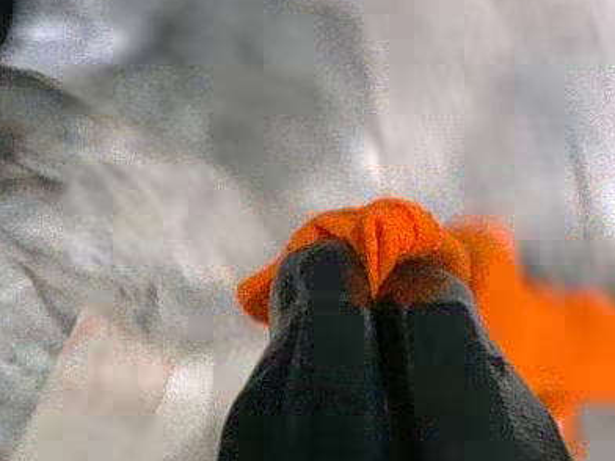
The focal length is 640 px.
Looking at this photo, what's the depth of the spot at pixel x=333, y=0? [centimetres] 94.8 cm
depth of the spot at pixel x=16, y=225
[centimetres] 110.0 cm
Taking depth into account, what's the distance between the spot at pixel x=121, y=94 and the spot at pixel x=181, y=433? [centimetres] 54.9 cm
